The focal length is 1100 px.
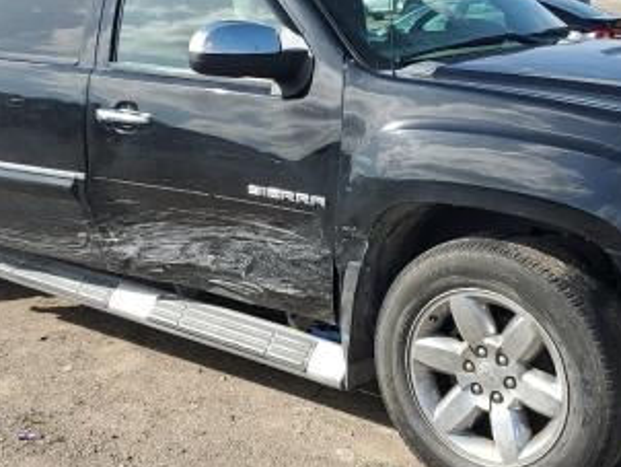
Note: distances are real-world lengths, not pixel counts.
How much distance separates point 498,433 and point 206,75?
61.2 inches

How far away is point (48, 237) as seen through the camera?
15.9ft

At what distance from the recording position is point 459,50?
4.04 metres

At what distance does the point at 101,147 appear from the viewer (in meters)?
4.42

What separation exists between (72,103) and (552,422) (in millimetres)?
2338

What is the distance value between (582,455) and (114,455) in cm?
168

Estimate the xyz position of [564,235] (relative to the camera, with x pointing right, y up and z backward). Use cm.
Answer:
(79, -1, -342)

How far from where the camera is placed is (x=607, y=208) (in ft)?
10.3

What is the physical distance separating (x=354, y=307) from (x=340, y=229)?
0.28 m

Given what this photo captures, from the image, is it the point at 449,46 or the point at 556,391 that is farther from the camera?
the point at 449,46

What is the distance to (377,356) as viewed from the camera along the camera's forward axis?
12.3 feet

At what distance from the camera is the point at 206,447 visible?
159 inches

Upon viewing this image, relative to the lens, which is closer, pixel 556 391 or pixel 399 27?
pixel 556 391

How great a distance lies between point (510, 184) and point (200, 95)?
1334 mm

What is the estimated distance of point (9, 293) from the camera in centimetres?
605

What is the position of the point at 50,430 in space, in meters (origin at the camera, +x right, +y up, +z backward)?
(-0.99, -0.75, -4.20)

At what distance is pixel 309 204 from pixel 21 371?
177 centimetres

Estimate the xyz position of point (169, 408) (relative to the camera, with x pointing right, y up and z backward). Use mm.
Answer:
(-562, -697, -4397)

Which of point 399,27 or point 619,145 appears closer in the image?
point 619,145

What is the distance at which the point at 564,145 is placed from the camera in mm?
3219

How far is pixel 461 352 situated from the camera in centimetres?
353
